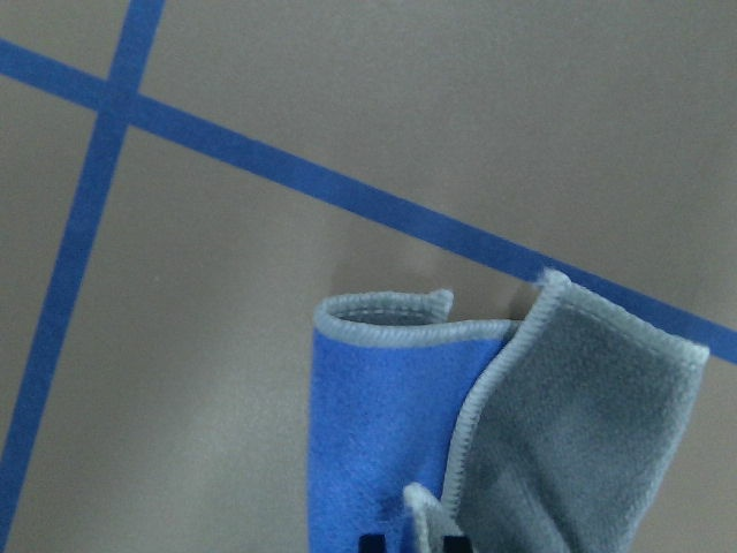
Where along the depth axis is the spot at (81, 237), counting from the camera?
approx. 6.8 in
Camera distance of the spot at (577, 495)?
approx. 6.8 in
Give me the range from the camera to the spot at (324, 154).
approx. 6.6 in
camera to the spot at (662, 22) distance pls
approx. 6.2 in
